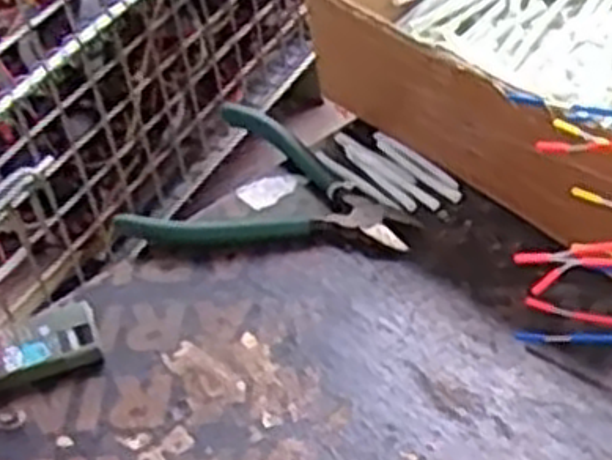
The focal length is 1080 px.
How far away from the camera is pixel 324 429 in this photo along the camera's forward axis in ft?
1.60

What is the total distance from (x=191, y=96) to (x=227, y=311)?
31.96 inches

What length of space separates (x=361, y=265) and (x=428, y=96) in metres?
0.10

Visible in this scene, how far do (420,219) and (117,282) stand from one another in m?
0.16

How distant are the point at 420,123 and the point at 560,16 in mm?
110

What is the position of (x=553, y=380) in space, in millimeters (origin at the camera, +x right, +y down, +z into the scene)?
(114, 70, 490)

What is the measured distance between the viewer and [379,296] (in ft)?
1.78

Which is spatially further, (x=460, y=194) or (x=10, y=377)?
(x=460, y=194)

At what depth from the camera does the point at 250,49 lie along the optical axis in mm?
1389

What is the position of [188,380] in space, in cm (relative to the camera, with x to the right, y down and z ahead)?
(-5.3, 7.0, 51.8)

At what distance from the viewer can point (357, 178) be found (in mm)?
604

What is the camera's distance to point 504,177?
56.2 centimetres

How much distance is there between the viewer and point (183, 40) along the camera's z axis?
1283 millimetres

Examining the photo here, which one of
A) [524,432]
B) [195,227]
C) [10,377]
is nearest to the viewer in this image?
[524,432]

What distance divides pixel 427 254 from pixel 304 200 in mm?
79

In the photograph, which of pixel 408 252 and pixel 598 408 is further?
pixel 408 252

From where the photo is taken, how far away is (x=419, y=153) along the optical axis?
615mm

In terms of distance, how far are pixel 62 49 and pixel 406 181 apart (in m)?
0.59

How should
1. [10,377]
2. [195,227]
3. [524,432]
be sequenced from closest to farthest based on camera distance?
[524,432] → [10,377] → [195,227]

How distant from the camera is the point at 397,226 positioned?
0.57m

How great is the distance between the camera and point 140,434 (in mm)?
498

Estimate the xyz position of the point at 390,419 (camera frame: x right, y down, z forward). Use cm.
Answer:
(3.7, 8.5, 48.4)
